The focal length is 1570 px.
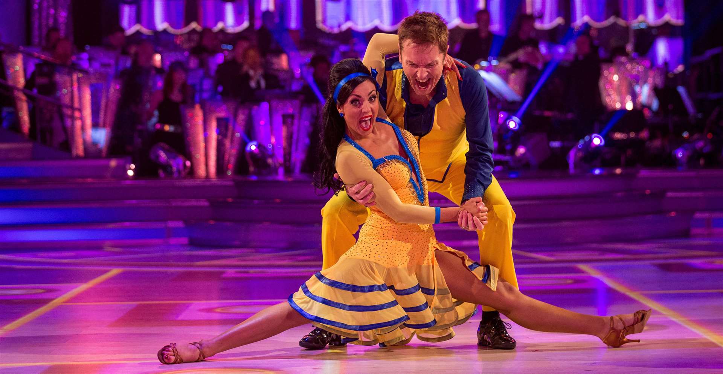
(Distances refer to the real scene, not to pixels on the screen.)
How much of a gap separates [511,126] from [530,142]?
4.58 ft

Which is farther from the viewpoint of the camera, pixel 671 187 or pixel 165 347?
pixel 671 187

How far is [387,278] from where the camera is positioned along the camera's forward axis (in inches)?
204

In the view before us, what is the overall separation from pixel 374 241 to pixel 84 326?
172 centimetres

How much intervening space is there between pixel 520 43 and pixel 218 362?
12045mm

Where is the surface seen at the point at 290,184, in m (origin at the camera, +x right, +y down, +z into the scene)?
(-0.54, -0.02, 11.98)

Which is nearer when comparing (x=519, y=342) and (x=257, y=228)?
(x=519, y=342)

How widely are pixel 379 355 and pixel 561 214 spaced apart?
20.6 feet

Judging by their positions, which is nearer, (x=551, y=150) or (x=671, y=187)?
(x=671, y=187)

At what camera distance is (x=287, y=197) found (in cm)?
1203

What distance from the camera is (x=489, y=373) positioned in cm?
478

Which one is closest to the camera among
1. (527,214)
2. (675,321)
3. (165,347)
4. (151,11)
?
(165,347)

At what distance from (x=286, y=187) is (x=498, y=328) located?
6574mm

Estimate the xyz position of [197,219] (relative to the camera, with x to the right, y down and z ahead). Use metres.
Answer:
(-1.28, 0.25, 12.26)

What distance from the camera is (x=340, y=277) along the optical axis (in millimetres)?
5098

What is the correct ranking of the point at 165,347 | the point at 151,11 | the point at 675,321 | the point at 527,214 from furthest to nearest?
the point at 151,11 > the point at 527,214 > the point at 675,321 > the point at 165,347

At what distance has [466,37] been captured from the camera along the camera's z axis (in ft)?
55.4

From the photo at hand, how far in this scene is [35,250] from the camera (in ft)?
37.2

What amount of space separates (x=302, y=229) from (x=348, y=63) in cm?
595

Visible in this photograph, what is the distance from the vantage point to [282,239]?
443 inches

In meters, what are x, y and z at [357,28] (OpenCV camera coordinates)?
(-0.05, -2.18, 21.52)

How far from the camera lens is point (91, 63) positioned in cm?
1784

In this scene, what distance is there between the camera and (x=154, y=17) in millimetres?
21500
